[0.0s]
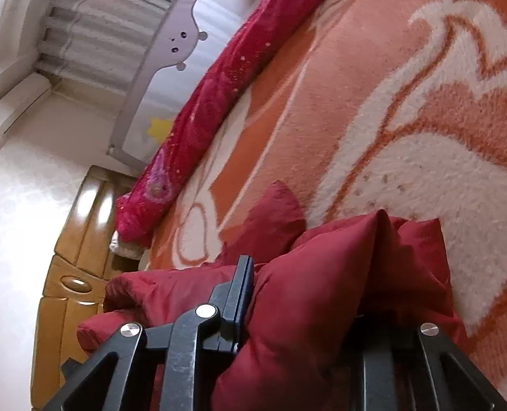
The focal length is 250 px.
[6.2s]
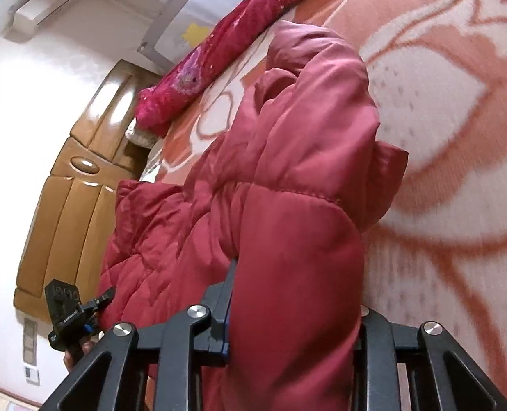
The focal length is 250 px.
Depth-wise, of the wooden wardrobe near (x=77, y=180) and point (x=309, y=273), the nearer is point (x=309, y=273).
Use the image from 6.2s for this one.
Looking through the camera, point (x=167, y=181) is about 85.0 cm away.
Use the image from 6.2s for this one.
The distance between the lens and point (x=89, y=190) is 118.3 cm.
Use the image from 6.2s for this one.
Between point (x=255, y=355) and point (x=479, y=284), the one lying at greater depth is point (x=479, y=284).
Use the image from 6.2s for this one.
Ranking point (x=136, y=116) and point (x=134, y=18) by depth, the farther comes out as point (x=134, y=18).
